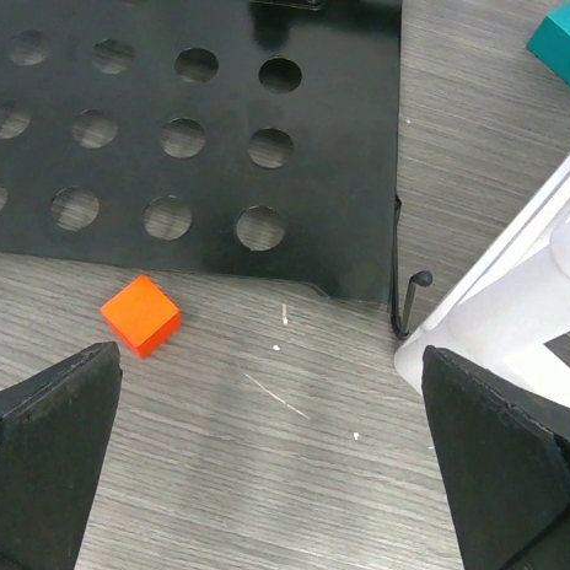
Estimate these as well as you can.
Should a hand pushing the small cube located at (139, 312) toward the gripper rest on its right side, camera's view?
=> No
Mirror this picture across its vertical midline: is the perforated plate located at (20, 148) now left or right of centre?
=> Right
